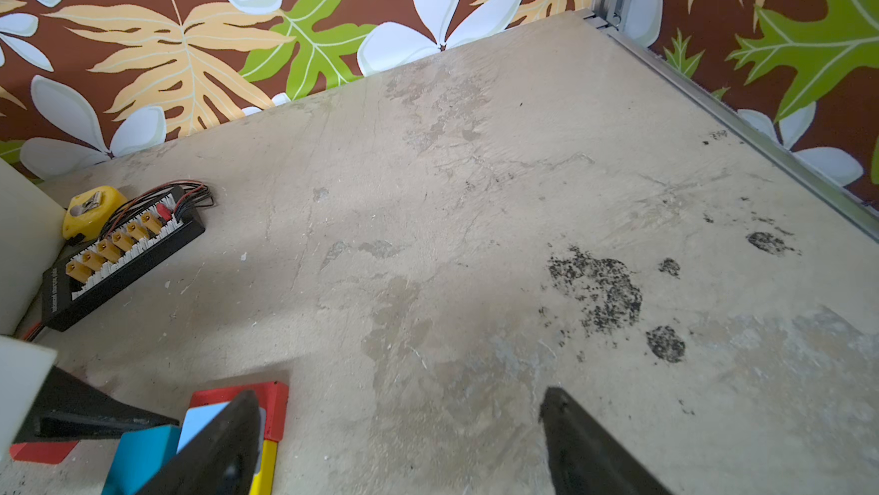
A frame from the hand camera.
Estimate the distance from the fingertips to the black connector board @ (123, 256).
0.345m
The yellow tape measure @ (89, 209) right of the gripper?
No
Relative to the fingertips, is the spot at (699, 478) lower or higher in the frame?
Lower
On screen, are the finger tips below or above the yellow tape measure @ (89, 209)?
Below
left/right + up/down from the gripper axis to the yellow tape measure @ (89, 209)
Left 0.322m, down 0.066m
